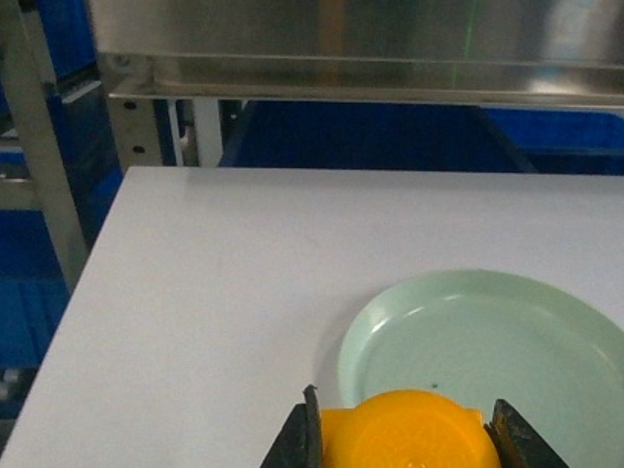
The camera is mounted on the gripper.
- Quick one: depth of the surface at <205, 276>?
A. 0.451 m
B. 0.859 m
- A
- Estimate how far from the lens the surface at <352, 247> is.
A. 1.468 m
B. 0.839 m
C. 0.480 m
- C
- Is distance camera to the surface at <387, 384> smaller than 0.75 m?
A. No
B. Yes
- B
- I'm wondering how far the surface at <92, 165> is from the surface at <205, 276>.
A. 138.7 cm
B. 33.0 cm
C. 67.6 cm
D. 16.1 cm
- B
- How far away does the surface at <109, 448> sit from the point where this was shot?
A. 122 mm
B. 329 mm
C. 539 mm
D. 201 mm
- B
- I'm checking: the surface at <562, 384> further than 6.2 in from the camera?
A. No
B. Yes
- B
